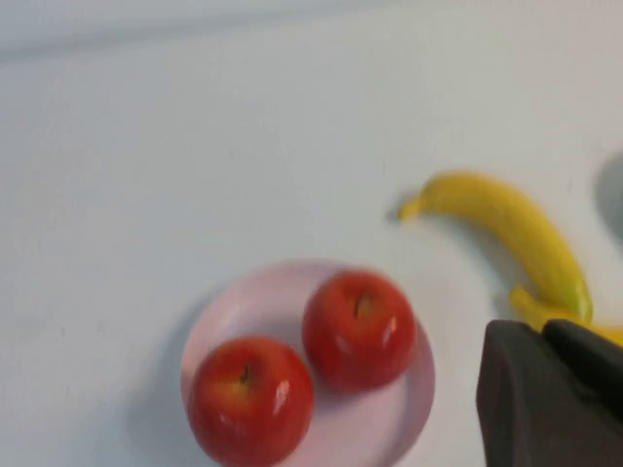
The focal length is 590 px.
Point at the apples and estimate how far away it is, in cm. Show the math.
Location: (358, 330)
Opposite edges: (328, 280), (389, 382)
Size in pixels = √((389 − 328)² + (382 − 280)²) = 119 px
True size ≈ 7.9 cm
Distance from the camera = focal length × true size ÷ size in pixels = 590 × 7.9 ÷ 119 = 39.2 cm
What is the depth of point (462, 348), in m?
0.454
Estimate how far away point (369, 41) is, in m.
0.719
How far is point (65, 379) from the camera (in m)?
0.445
